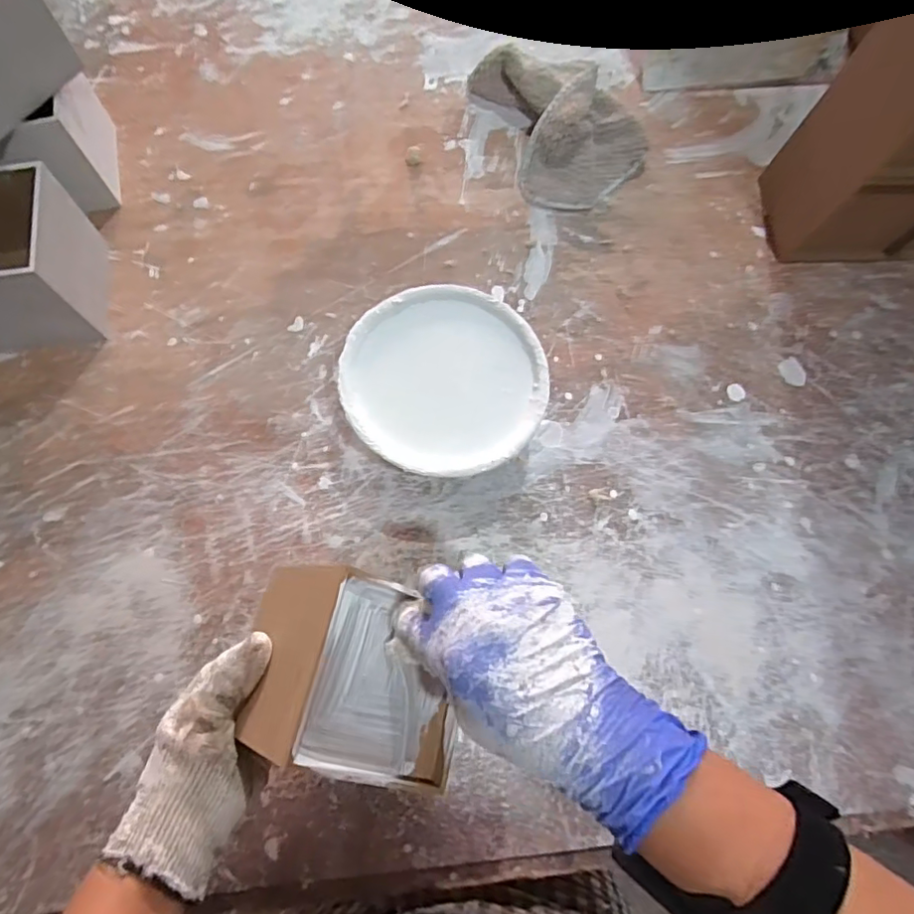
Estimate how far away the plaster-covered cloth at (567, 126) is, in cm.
61.4
